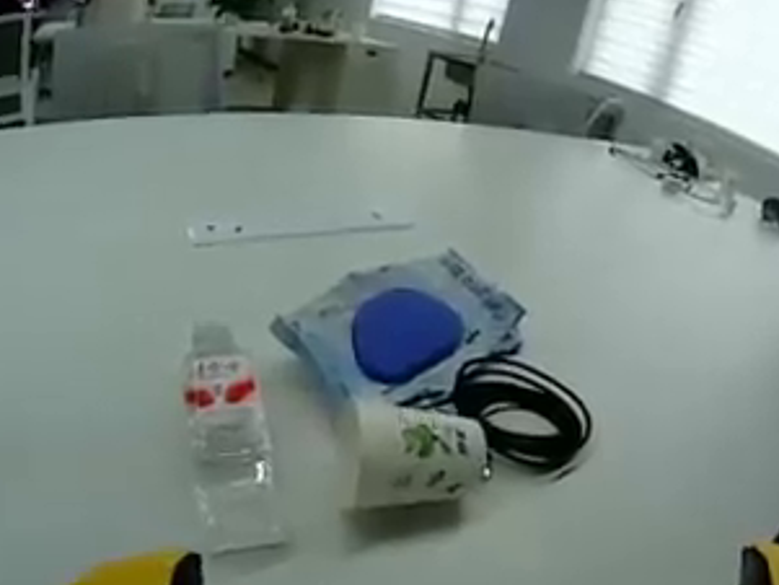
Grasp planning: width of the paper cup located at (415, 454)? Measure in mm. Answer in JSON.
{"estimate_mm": 55}
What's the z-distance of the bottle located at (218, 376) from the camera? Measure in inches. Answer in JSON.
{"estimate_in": 12.2}
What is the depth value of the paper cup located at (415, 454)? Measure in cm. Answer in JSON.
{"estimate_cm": 30.8}
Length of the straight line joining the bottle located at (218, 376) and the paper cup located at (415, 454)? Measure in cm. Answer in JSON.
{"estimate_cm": 13.1}
